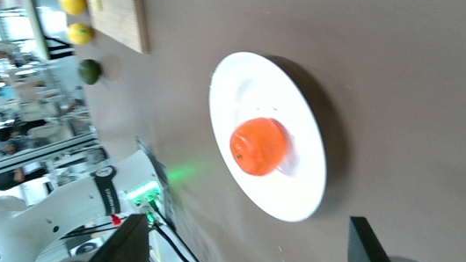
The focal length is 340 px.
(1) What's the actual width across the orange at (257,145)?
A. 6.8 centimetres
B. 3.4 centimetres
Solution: A
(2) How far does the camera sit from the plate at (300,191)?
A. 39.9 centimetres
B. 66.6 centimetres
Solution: A
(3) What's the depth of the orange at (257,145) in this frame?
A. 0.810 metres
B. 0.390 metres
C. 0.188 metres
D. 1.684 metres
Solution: B
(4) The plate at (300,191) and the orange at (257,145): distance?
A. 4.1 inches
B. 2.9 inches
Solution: B
